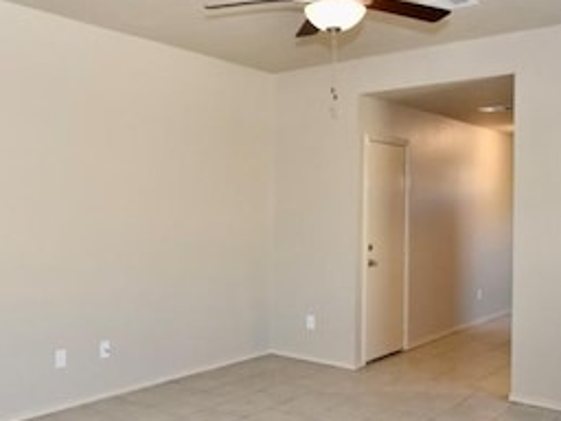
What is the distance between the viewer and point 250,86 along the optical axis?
6113 millimetres

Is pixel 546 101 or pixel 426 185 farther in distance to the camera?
pixel 426 185

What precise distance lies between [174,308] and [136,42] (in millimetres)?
2175

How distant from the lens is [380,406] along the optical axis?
192 inches

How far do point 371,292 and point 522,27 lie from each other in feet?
8.31

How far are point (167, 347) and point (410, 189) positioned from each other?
3019mm

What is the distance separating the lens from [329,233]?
6042 millimetres

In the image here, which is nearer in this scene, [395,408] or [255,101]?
[395,408]

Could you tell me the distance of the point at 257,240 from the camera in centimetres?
621

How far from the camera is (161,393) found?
4.90 metres

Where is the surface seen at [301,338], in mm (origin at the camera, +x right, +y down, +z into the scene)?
(156, 1200, 6231)

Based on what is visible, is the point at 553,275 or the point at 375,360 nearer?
the point at 553,275

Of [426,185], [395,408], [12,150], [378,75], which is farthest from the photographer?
[426,185]

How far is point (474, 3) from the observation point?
14.1 ft

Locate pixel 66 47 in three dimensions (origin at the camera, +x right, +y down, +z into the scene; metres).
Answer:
(-1.51, -1.15, 4.35)

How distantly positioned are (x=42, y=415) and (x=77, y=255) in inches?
43.8

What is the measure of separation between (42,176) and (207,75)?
6.42ft

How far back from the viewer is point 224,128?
582cm

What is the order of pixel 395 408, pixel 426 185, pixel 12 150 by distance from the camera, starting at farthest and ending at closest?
pixel 426 185, pixel 395 408, pixel 12 150

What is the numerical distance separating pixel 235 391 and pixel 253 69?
293cm

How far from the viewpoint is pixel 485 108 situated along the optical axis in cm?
712

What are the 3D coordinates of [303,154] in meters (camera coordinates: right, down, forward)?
(0.18, -0.53, 6.21)

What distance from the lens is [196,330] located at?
18.2 ft
